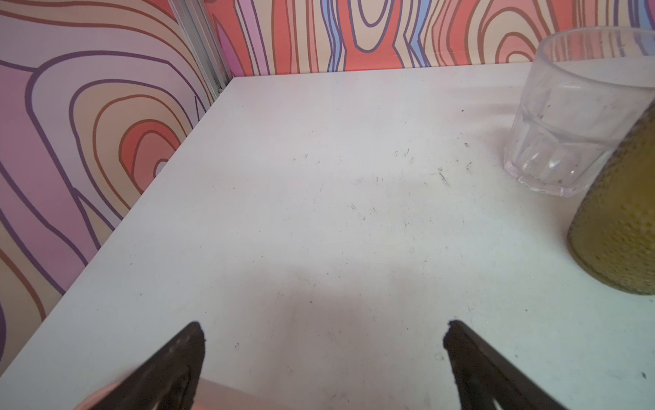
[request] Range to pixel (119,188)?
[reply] 30.0 centimeters
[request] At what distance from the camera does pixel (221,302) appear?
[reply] 18.5 centimeters
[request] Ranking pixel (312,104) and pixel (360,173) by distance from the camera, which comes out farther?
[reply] Pixel (312,104)
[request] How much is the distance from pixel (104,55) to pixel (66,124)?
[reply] 8.8 centimeters
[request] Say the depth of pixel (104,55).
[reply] 27.4 centimeters
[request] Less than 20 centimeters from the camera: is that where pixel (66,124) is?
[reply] No
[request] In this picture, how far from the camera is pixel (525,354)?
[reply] 14.6 centimeters
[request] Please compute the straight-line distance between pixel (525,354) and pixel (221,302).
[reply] 19.4 centimeters
